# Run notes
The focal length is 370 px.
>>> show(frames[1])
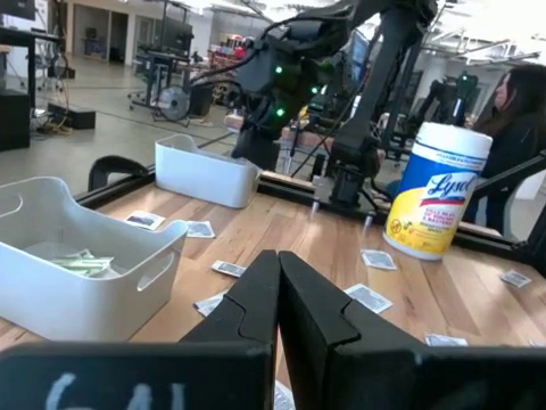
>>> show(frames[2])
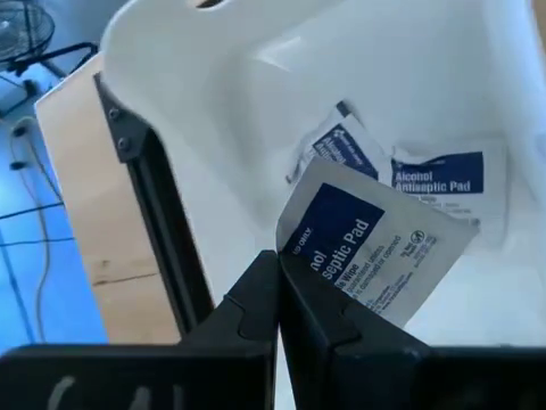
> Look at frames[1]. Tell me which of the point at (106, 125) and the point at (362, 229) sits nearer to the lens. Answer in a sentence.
The point at (362, 229) is closer to the camera.
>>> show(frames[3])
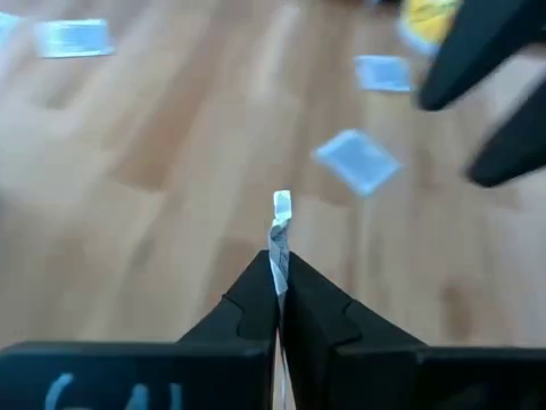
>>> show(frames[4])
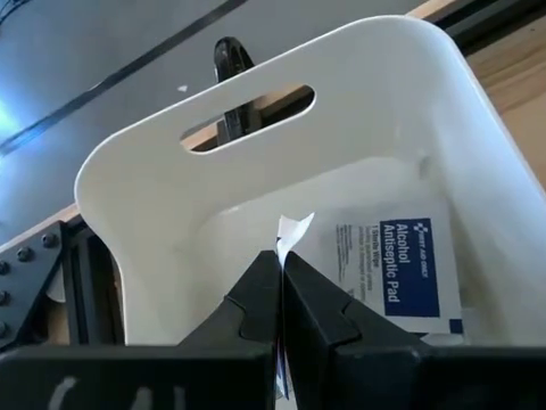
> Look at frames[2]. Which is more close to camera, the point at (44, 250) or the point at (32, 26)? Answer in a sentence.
The point at (32, 26) sits closer.
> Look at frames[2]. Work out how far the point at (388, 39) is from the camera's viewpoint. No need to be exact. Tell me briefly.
Close to 17 centimeters.
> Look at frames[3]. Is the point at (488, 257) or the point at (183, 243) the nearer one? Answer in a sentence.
The point at (183, 243) is nearer the lens.
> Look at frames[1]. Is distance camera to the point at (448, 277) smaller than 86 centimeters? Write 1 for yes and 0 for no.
1
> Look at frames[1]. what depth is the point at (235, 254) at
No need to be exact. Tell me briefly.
50 centimeters or so.
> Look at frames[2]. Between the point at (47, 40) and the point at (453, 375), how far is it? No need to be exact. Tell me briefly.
Approximately 168 centimeters.
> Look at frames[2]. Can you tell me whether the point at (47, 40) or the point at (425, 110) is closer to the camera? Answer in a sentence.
Pretty sure it's the point at (425, 110).
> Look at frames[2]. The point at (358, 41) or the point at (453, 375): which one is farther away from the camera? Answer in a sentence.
The point at (358, 41), it's more distant.
